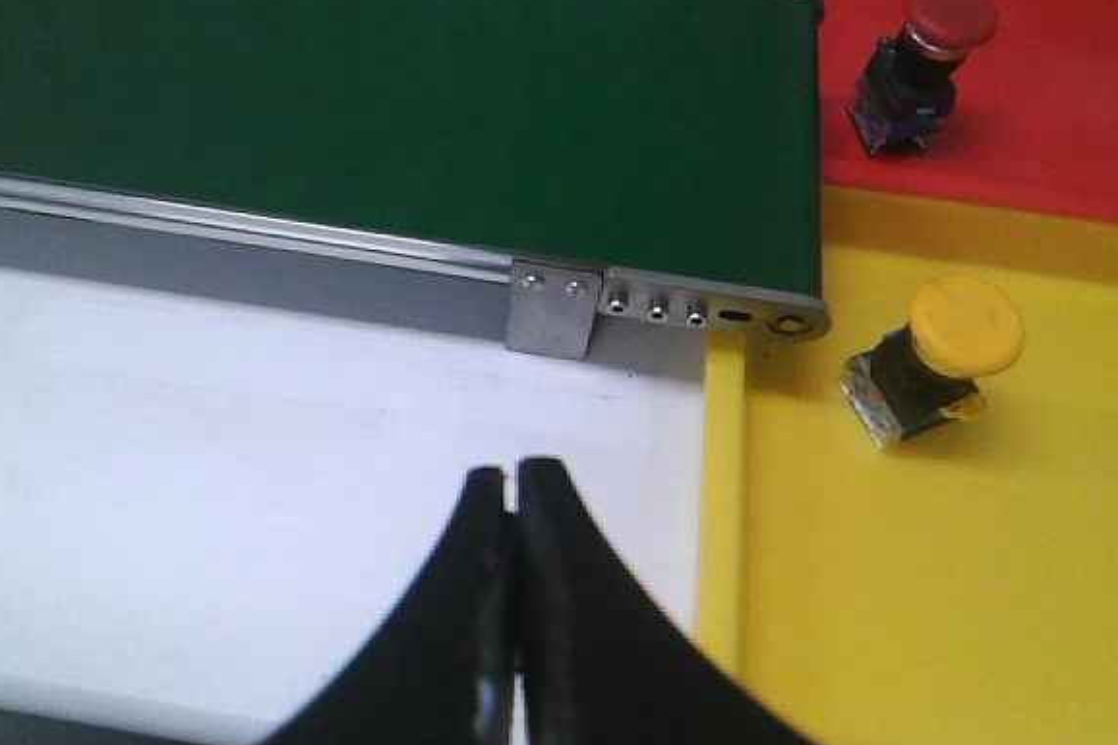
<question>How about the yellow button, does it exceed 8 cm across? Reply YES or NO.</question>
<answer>NO</answer>
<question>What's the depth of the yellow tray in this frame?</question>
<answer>35 cm</answer>
